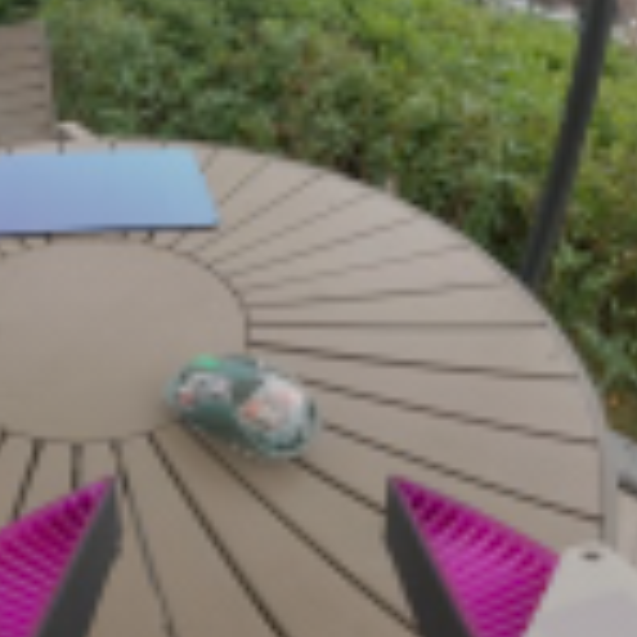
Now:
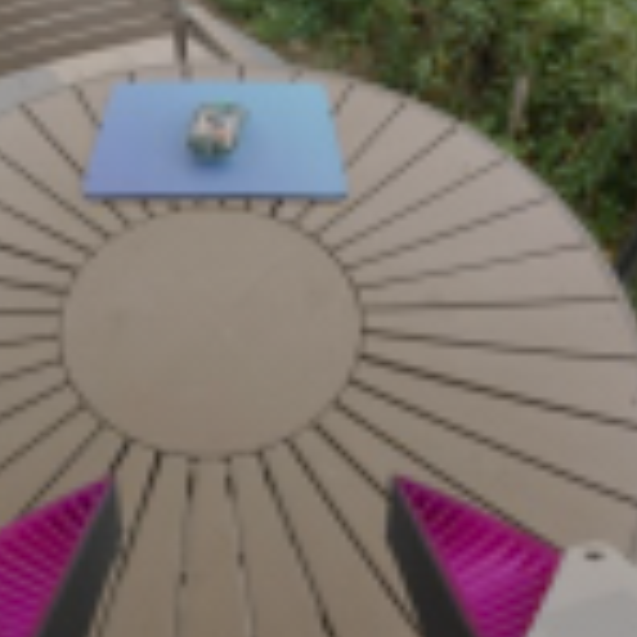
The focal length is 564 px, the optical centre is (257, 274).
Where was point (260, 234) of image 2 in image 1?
[136, 258]
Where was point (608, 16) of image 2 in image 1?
[466, 101]
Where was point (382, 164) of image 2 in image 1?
[252, 201]
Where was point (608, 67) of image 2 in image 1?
[472, 150]
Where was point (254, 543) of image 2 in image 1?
[154, 525]
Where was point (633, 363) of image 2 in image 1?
[539, 329]
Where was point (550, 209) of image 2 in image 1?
[422, 224]
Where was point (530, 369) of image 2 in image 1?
[431, 342]
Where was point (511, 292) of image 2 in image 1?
[396, 285]
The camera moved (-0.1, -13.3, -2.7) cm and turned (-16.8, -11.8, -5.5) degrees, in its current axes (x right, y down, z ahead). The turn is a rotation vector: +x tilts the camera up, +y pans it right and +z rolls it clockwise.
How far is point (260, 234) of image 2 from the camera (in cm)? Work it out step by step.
In image 1: (136, 258)
Lens distortion: small
With the camera's turn undone = (136, 258) rotated by (16.8, 11.8, 5.5) degrees = (262, 82)
Parallax in y = 82 - 234 = -152 px
Pixels from centre = 82 - 274 = -192 px
Depth = (focal length * move down - pixels from centre * move ahead) / parallax = (564 * (-13.3) - (-192) * (-2.7)) / (-152) = (-7501.2 - 518.4) / (-152) = -8019.6 / (-152) = 52.8 cm
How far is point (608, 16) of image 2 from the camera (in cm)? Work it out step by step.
In image 1: (466, 101)
Lens distortion: too large to triangulate
Depth by eye ≈ 128.9 cm
